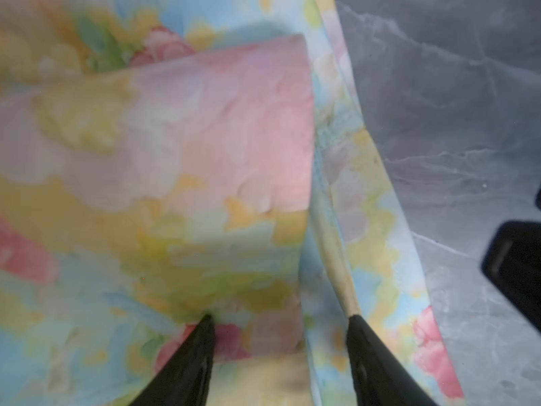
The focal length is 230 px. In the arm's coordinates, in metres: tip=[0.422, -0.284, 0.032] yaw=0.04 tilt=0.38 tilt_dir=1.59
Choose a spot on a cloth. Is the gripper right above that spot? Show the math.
Cloth: pixel (32, 41)
Spot straight below the gripper: (281, 330)
Offset right in the picture ~ -0.087 m
Offset up in the picture ~ 0.105 m
Picture right, in the arm's axes = (cos(yaw), sin(yaw)) = (cos(0.04), sin(0.04)) = (0.999, 0.040)
Picture up, in the arm's axes = (-sin(yaw), cos(yaw)) = (-0.040, 0.999)
Move = offset right * picture right + offset up * picture up = -0.087 * (0.999, 0.040) + 0.105 * (-0.040, 0.999) = (-0.091, 0.101) m
Goal = tip + move = (0.422, -0.284) + (-0.091, 0.101) = (0.331, -0.183) m
Length of the move = sqrt((-0.091)**2 + 0.101**2) = 0.136 m
Lined up (within 0.02 m)? 0.136 >= 0.02, so no
